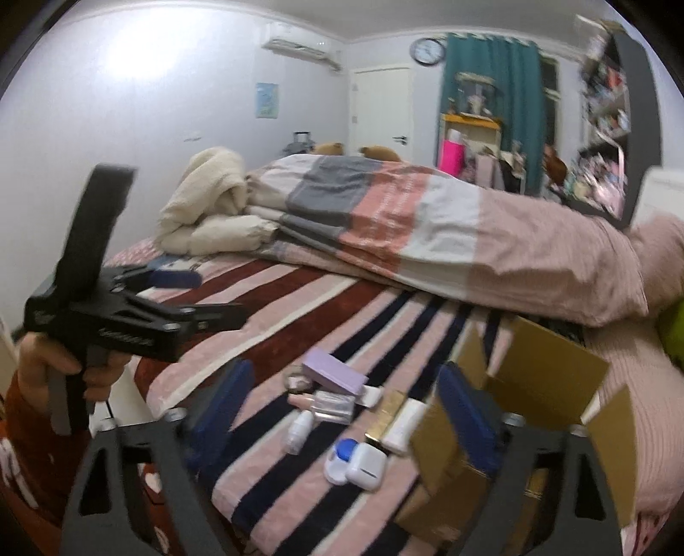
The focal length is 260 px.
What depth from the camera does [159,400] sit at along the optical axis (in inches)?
12.42

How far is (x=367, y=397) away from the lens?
343 mm

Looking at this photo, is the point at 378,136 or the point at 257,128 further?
the point at 378,136

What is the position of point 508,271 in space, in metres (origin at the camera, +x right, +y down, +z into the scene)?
(0.339, -0.040, 0.455)

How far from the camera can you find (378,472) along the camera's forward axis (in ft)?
0.774

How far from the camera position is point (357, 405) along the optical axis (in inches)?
13.30

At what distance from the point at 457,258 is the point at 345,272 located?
10.72 inches

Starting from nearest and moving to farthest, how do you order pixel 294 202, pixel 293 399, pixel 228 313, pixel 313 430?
pixel 228 313 < pixel 313 430 < pixel 293 399 < pixel 294 202

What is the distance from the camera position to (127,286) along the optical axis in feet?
0.533

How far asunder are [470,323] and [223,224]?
69.2 cm

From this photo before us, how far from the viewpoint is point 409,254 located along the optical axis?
1.858ft

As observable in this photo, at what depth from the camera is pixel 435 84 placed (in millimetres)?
2199

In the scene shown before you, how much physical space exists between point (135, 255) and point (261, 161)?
2.026 meters

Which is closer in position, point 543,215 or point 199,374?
point 199,374

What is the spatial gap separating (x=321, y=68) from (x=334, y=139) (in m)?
1.018

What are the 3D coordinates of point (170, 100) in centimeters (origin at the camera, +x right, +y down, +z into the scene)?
(-141.3, -158.8, 140.3)

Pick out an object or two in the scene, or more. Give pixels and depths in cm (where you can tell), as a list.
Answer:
- small white bottle (299,426): 28.7 cm
- blue-and-white case (335,469): 24.6 cm
- open cardboard box (530,385): 21.2 cm
- clear spray bottle (329,402)
- gold box (385,413): 31.4 cm
- lilac box (334,375): 34.4 cm

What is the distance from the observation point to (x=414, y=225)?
1.945ft
